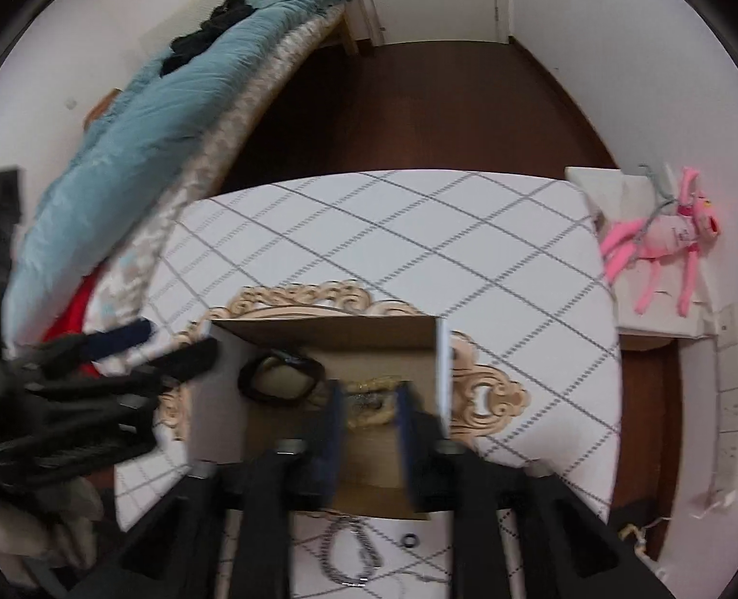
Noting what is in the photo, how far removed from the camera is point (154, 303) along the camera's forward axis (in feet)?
1.075

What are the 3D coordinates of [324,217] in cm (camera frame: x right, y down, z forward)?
(-4.8, -8.9, 30.9)

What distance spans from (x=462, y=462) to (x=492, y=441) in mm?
158

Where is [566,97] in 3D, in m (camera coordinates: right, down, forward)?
(0.881, -0.922, 0.869)

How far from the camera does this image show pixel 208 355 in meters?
0.124

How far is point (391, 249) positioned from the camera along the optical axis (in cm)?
27.6

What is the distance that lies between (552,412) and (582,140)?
121.9 centimetres

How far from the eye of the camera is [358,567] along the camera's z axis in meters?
0.168

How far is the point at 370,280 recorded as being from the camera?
0.267 metres

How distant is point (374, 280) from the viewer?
26.6 centimetres

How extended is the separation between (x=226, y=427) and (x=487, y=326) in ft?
0.764

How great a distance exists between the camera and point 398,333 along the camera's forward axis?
0.199m

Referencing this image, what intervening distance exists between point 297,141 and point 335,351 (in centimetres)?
115.7

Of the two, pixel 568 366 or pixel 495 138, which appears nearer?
pixel 568 366

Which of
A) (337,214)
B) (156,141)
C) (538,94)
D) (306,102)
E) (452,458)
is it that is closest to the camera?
(452,458)

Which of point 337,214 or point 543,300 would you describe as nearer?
point 543,300

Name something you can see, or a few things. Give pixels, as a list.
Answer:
- silver chain [352, 555]

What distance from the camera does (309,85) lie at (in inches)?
53.14
